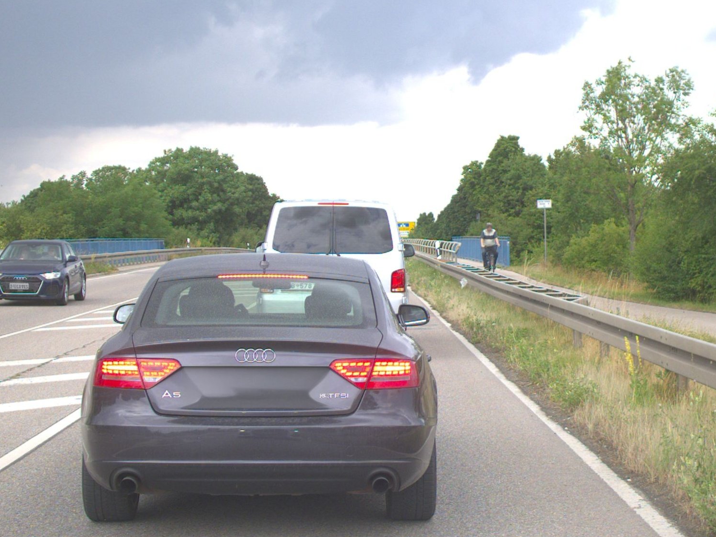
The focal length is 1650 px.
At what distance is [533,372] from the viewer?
58.6ft

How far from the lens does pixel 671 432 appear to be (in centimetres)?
1106

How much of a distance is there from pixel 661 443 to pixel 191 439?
13.9ft

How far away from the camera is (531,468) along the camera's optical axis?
35.1 ft

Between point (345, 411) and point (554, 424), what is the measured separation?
5861mm

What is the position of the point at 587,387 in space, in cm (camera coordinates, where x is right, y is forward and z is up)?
(193, 1385, -100)

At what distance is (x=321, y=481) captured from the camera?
759 cm

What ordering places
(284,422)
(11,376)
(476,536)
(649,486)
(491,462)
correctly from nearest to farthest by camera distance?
(284,422)
(476,536)
(649,486)
(491,462)
(11,376)

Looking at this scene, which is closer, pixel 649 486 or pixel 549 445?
pixel 649 486

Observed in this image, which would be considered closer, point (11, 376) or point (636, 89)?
point (11, 376)

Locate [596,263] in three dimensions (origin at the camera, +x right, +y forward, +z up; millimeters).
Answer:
(7981, 54861, 145)

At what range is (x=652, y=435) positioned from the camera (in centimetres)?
1108

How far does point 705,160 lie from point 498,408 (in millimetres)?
21221

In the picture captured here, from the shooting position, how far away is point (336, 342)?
7.76 meters

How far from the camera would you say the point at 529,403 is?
1487 centimetres

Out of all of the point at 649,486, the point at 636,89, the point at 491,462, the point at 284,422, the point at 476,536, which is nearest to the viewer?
the point at 284,422

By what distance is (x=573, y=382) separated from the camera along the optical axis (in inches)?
584

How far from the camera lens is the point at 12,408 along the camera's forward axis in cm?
1427

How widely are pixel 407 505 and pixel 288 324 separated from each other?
1.07 metres

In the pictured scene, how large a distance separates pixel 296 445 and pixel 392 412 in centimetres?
47

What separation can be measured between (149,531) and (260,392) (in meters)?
0.88

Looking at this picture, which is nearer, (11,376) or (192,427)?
(192,427)

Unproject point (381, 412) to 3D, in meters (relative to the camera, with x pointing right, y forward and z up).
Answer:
(0.11, 7.72, -0.67)
